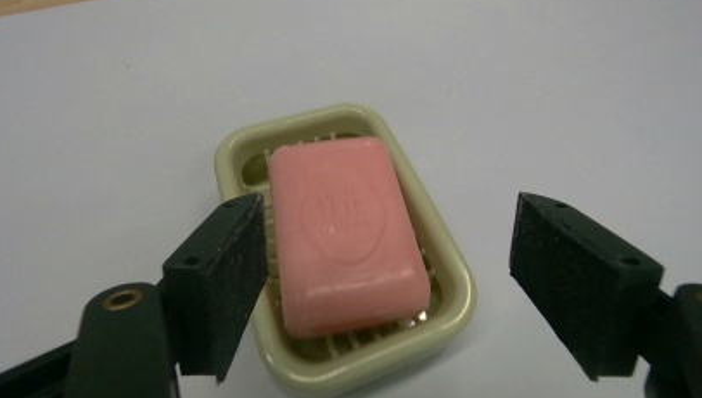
How far from the camera would you say point (517, 121) is?
Answer:
9.3 inches
Measure the soap near (346, 236) to the dish near (453, 274), straight line.
Answer:
1.8 inches
Find the depth of the soap near (346, 236).
Answer:
5.6 inches
Report the depth value at the dish near (453, 274).
Answer:
5.9 inches
